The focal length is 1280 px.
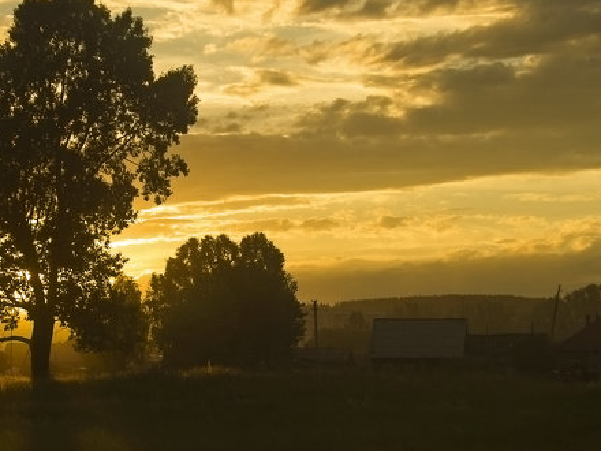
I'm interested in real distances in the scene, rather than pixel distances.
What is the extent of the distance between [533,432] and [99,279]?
17.5 metres

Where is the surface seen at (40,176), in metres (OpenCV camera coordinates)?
(-8.98, -1.69, 43.65)

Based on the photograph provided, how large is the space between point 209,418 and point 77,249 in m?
11.1

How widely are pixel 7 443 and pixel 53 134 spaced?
18067 millimetres

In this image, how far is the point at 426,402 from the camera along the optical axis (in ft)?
131

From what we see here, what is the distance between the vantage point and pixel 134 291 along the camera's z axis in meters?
46.8

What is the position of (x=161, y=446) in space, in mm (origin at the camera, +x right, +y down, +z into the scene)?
(-3002, 4785, 27461)

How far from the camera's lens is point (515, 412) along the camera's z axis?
3832 centimetres

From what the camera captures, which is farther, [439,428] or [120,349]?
[120,349]

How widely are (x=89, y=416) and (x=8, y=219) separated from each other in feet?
35.2

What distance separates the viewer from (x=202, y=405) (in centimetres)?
3852

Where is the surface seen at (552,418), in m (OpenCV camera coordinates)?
(6.98, 5.42, 36.54)

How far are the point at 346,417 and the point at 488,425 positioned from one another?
12.6 feet

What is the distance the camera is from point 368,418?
35500 mm

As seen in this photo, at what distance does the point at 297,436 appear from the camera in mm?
30451

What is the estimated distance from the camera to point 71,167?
4359cm

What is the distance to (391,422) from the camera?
113ft

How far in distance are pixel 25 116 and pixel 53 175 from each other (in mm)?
2227

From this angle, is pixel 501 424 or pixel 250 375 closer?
pixel 501 424

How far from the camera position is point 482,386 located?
44.2m

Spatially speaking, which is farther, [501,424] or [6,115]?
[6,115]
